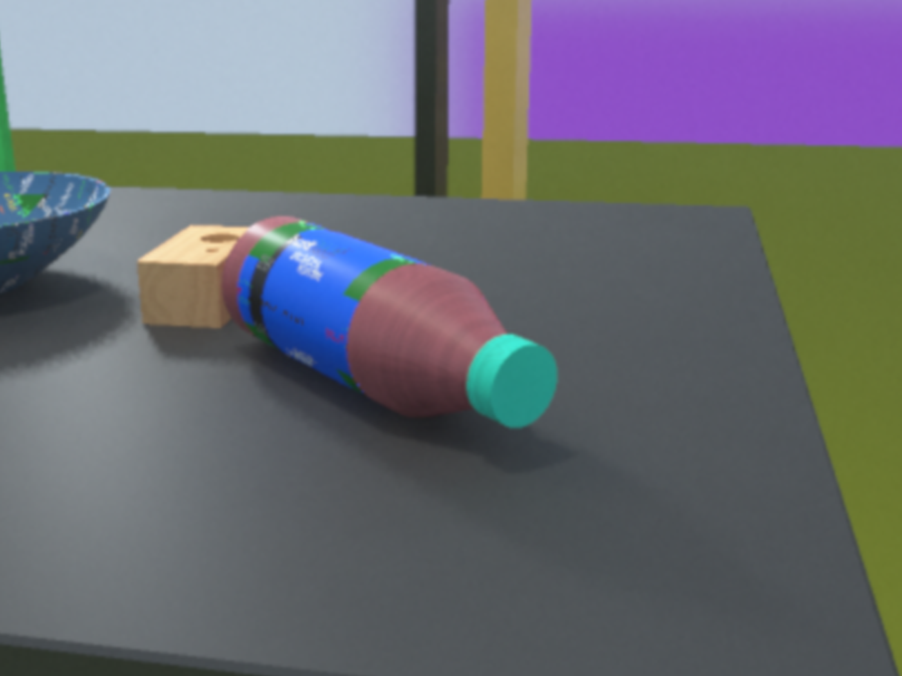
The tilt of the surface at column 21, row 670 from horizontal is 90 deg.
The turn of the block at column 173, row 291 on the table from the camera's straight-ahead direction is 9 deg.
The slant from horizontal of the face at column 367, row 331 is 70 deg.
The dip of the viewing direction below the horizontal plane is 19 deg.
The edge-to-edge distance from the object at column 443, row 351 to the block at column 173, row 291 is 3 cm.
